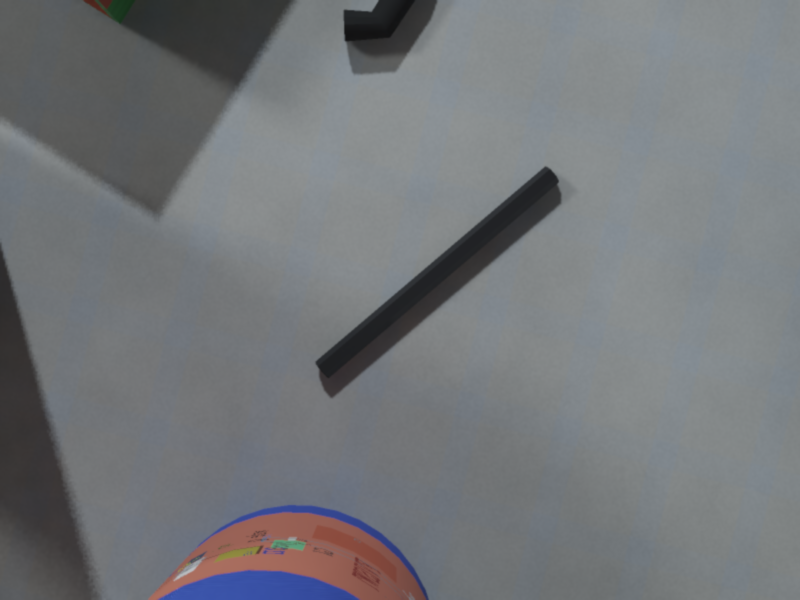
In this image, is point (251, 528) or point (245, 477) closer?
point (251, 528)

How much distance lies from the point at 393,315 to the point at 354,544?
0.059m

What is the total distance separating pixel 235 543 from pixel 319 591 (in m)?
0.052

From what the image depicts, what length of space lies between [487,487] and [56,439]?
9.6 cm

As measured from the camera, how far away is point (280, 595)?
24.1 cm

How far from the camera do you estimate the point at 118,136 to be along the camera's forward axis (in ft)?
1.160

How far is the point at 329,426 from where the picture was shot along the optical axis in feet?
1.157

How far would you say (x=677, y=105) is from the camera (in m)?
0.354

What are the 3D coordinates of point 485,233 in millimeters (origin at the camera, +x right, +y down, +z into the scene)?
(19, -15, 349)

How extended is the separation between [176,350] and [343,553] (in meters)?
0.079

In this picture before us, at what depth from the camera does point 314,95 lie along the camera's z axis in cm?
35.4

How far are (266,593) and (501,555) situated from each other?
0.120m

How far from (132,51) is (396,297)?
0.080 meters

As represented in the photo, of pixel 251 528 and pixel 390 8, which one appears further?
pixel 390 8

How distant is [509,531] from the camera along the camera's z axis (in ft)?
1.155

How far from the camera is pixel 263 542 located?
291mm

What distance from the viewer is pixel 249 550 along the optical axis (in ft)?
0.926

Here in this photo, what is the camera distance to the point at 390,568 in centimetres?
31.3

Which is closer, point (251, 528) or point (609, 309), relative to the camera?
point (251, 528)

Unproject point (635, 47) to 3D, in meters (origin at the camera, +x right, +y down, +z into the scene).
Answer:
(0.052, -0.056, 0.354)

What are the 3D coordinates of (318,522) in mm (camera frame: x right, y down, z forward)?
(-17, 45, 326)
